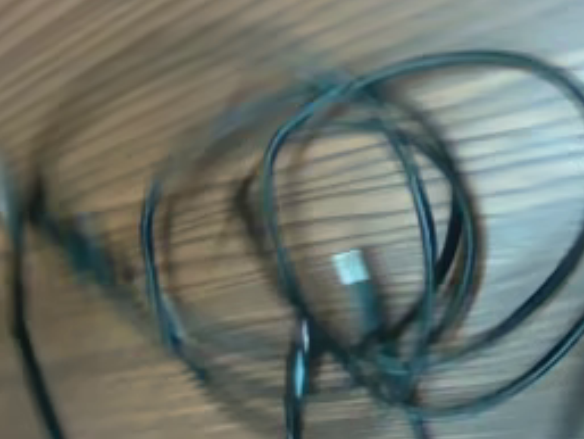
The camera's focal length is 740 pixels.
Is the spot at (301,321) more distant from the camera than 20 cm? Answer yes or no. -> Yes
Give me the range from the camera to the spot at (155,337). Report lengths in cm. Just the number. -> 34.6
For this photo, is the spot at (57,308) or the coils at (373,237) closer to the camera? -> coils at (373,237)
